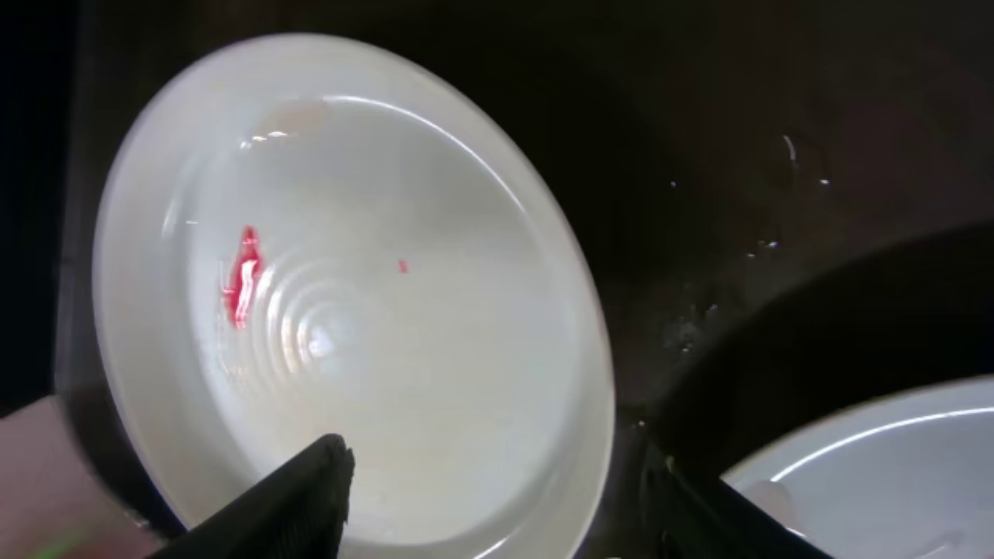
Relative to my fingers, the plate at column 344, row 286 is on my left.
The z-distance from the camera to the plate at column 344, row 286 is 165 mm.
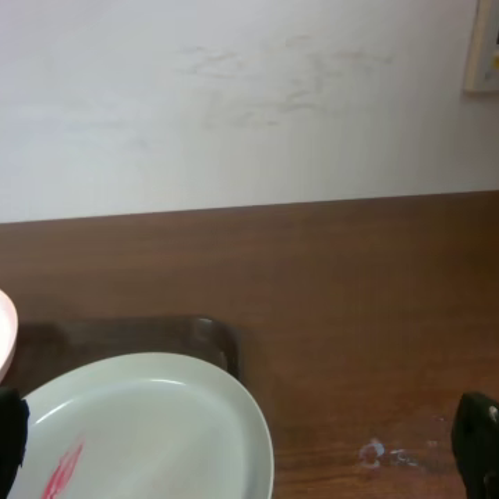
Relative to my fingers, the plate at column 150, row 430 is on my left.
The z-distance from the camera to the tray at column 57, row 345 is 381 mm.
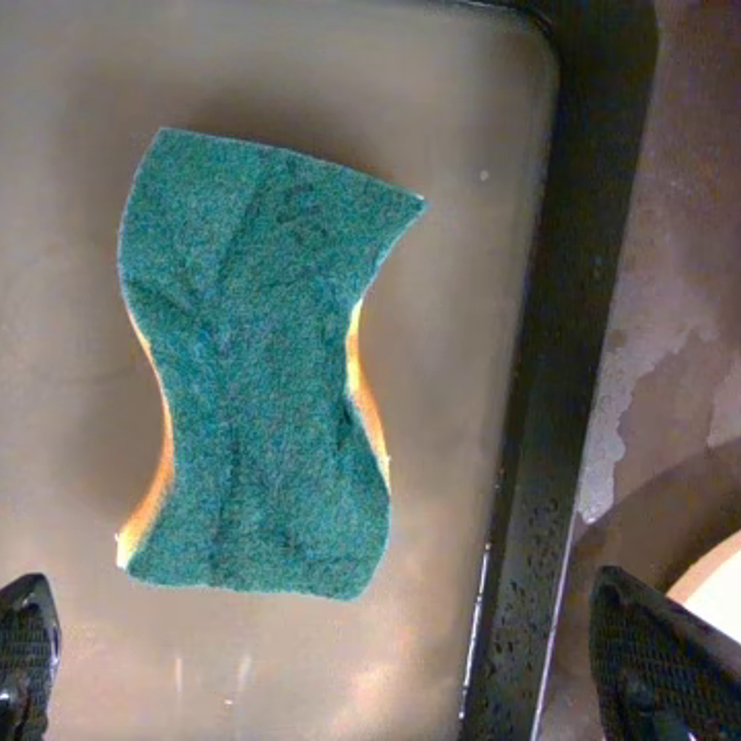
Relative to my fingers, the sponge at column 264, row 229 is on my left.
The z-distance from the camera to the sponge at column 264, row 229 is 161 mm.
